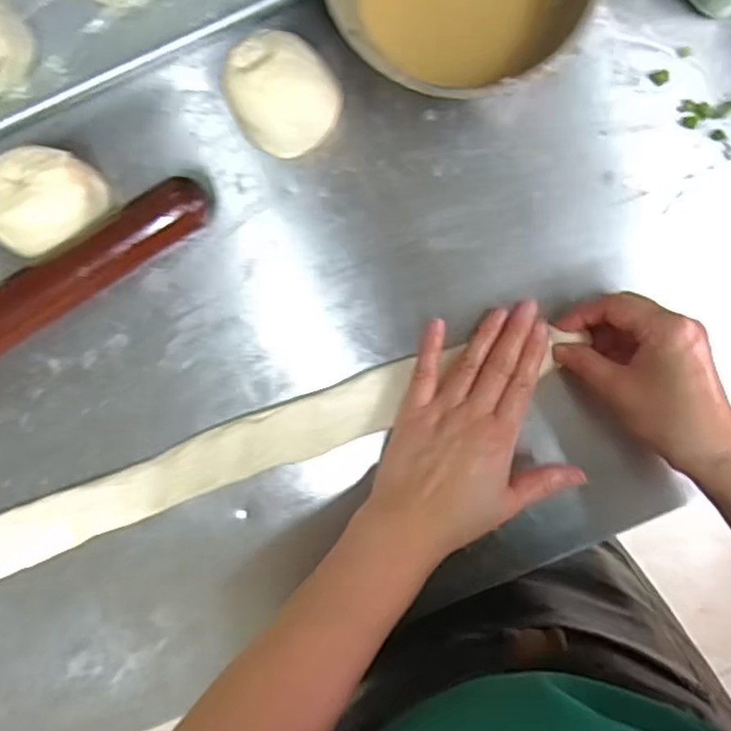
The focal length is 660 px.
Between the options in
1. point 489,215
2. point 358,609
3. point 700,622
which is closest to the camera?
point 358,609

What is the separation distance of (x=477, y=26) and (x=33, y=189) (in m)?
0.313

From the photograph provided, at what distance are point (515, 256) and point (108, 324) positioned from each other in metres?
0.289

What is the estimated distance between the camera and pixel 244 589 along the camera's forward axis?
0.491 meters

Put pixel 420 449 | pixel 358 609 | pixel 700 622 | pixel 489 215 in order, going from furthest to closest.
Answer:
pixel 700 622 > pixel 489 215 > pixel 420 449 > pixel 358 609

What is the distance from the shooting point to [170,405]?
477 millimetres

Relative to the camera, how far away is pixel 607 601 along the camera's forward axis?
0.507m

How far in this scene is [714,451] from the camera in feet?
1.186

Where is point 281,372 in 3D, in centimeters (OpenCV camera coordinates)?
(-5.8, 0.4, 47.0)

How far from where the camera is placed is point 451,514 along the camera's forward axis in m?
0.404

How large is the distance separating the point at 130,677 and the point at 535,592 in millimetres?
299

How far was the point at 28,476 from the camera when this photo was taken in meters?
0.488

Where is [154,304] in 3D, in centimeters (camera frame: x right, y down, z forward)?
(-14.6, -4.3, 46.6)

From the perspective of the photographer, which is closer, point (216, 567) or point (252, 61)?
point (252, 61)

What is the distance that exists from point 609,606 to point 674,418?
0.650 ft

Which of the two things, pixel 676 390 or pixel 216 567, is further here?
pixel 216 567

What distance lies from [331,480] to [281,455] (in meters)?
0.047

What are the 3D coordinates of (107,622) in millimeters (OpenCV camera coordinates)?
(-180, 179, 485)

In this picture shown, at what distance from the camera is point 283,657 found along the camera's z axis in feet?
1.134

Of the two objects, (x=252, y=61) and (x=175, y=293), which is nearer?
(x=252, y=61)

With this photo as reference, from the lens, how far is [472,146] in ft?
1.489

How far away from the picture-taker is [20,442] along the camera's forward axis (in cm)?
48.3

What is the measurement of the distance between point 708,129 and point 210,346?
0.383 m
